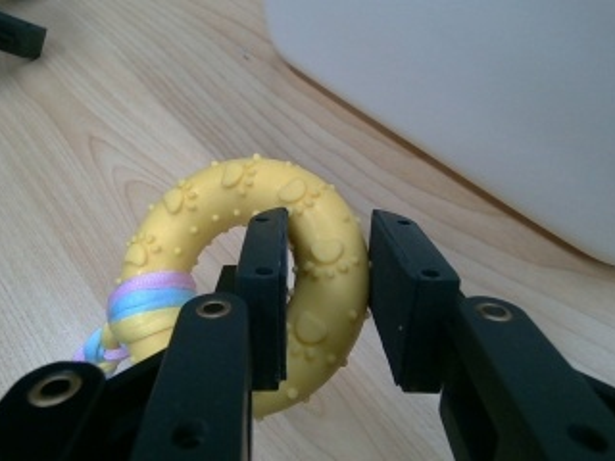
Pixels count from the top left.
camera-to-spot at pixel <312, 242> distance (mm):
102
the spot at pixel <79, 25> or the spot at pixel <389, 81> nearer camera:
spot at pixel <389, 81>
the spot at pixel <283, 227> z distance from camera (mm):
93
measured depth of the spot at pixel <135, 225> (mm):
210
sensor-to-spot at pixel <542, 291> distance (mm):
181
